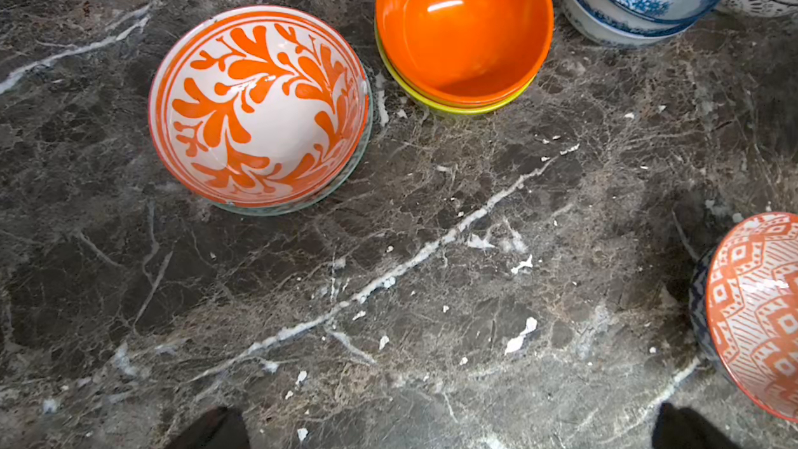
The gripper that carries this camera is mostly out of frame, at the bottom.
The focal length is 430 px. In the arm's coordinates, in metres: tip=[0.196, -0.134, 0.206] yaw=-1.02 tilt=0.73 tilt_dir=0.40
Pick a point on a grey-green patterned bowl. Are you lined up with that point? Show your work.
Grey-green patterned bowl: at (357, 156)
Going straight down, the gripper lands at: (410, 344)
Error right in the picture: about -0.035 m
Error up in the picture: about 0.100 m
Picture right, in the arm's axes = (cos(yaw), sin(yaw)) = (cos(-1.02), sin(-1.02)) = (0.523, -0.852)
Picture up, in the arm's axes = (-sin(yaw), cos(yaw)) = (0.852, 0.523)
Move = error right * picture right + error up * picture up = -0.035 * (0.523, -0.852) + 0.100 * (0.852, 0.523) = (0.067, 0.082) m
Target = tip + move = (0.196, -0.134) + (0.067, 0.082) = (0.263, -0.052) m
Length of the move = sqrt(0.067^2 + 0.082^2) = 0.106 m
Lined up (within 0.02 m)? 0.106 >= 0.02, so no
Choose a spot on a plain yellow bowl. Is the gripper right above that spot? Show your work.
Plain yellow bowl: at (445, 109)
Going straight down, the gripper lands at: (410, 344)
Error right in the picture: about 0.017 m
Error up in the picture: about 0.133 m
Picture right, in the arm's axes = (cos(yaw), sin(yaw)) = (cos(-1.02), sin(-1.02)) = (0.523, -0.852)
Picture up, in the arm's axes = (-sin(yaw), cos(yaw)) = (0.852, 0.523)
Move = error right * picture right + error up * picture up = 0.017 * (0.523, -0.852) + 0.133 * (0.852, 0.523) = (0.122, 0.055) m
Target = tip + move = (0.196, -0.134) + (0.122, 0.055) = (0.318, -0.079) m
Length of the move = sqrt(0.122^2 + 0.055^2) = 0.134 m
Lined up (within 0.02 m)? 0.134 >= 0.02, so no
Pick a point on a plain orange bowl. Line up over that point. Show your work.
Plain orange bowl: at (464, 13)
Going straight down, the gripper lands at: (410, 344)
Error right in the picture: about 0.032 m
Error up in the picture: about 0.209 m
Picture right, in the arm's axes = (cos(yaw), sin(yaw)) = (cos(-1.02), sin(-1.02)) = (0.523, -0.852)
Picture up, in the arm's axes = (-sin(yaw), cos(yaw)) = (0.852, 0.523)
Move = error right * picture right + error up * picture up = 0.032 * (0.523, -0.852) + 0.209 * (0.852, 0.523) = (0.195, 0.082) m
Target = tip + move = (0.196, -0.134) + (0.195, 0.082) = (0.391, -0.052) m
Length of the move = sqrt(0.195^2 + 0.082^2) = 0.212 m
Lined up already (within 0.02 m)? 0.212 >= 0.02, so no
